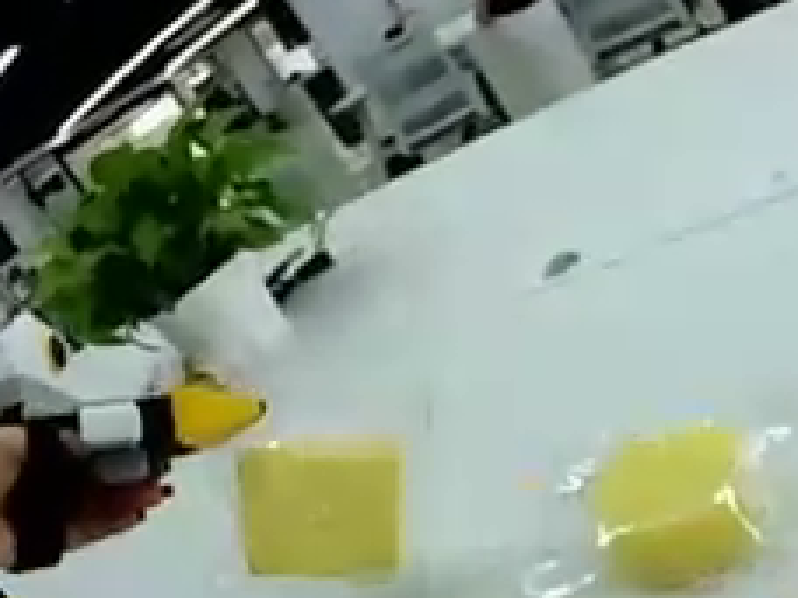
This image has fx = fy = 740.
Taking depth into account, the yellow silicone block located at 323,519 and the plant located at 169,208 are 0.561 metres apart.
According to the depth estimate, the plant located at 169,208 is 0.829 metres from the camera.
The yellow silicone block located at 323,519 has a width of 0.086 metres.
